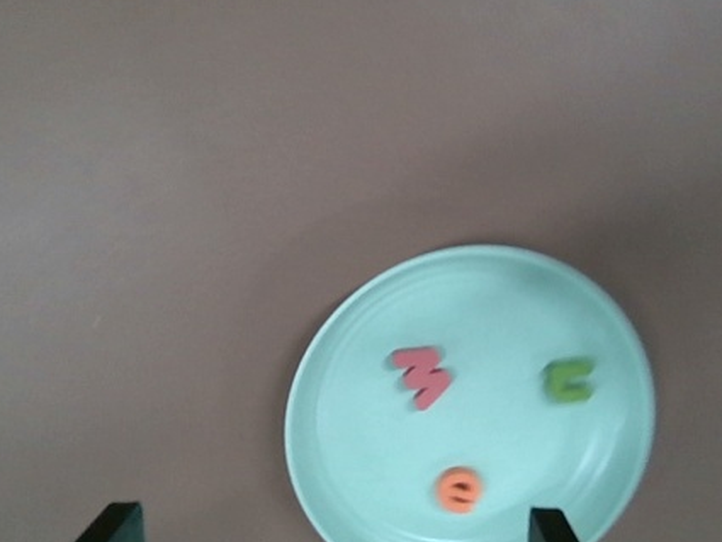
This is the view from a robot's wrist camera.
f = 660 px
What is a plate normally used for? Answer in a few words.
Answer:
Serving or holding food
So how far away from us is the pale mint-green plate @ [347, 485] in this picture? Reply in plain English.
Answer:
About 36.4 centimeters from the camera.
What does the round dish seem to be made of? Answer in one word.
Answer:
Plastic
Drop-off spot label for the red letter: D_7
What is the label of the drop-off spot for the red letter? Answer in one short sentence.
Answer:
The drop-off spot for the red letter is labelled D_7.
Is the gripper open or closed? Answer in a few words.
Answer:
It is open.
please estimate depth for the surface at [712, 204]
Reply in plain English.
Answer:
The depth is 35.6 centimeters.
